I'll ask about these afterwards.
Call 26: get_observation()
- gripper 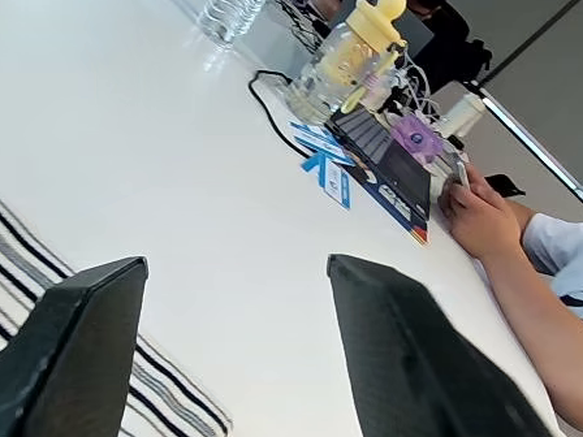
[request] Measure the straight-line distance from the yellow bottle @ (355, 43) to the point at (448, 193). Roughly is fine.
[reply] Approximately 33cm.
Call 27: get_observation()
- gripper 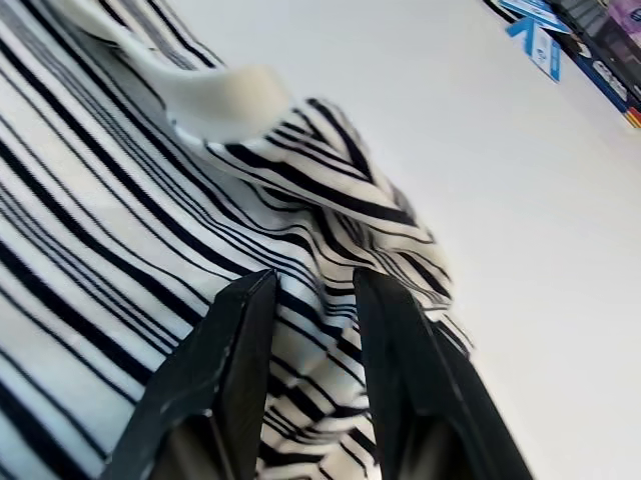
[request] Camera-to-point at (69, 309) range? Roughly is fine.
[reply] Approximately 8cm.
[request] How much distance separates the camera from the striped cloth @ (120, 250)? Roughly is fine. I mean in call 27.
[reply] Approximately 9cm.
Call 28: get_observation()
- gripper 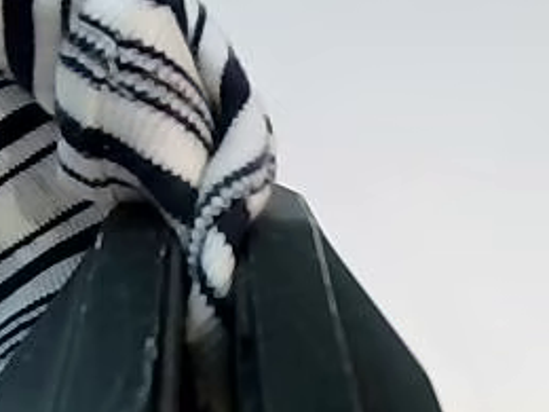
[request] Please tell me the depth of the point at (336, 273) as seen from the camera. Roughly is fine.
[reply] Approximately 7cm.
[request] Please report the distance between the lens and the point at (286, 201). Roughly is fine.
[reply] Approximately 8cm.
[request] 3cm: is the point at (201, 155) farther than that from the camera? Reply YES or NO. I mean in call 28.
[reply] YES.
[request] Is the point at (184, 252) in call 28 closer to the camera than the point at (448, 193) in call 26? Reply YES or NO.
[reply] YES.
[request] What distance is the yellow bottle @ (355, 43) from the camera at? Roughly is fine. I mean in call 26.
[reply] Approximately 57cm.
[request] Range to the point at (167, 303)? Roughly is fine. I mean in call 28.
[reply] Approximately 6cm.
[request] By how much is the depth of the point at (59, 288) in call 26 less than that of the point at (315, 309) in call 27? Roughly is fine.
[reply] 3cm.
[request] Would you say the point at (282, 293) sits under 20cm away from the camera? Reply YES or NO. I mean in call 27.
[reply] YES.
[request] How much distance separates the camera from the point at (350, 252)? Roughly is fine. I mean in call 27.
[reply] Approximately 12cm.
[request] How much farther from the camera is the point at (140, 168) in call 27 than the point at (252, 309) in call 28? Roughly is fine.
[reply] 4cm.
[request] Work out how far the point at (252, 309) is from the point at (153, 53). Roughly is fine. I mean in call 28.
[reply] Approximately 3cm.
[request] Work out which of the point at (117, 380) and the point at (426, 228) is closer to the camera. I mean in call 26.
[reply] The point at (117, 380).
